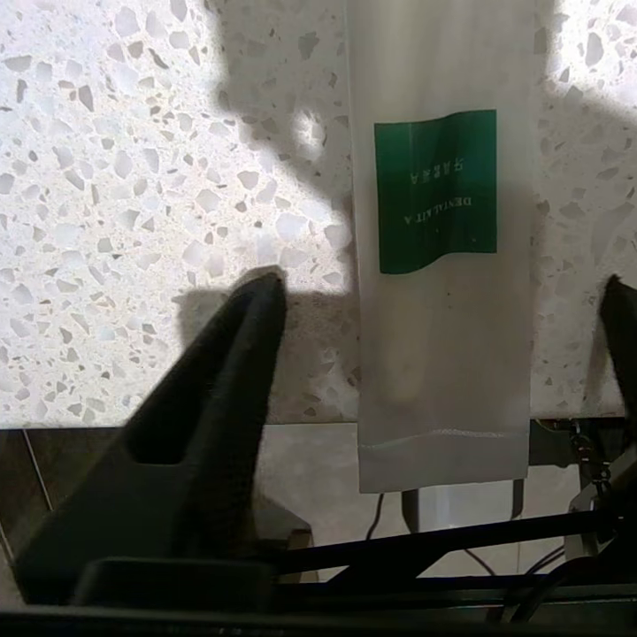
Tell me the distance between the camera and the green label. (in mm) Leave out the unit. 119
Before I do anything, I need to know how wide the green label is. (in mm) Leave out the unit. 24
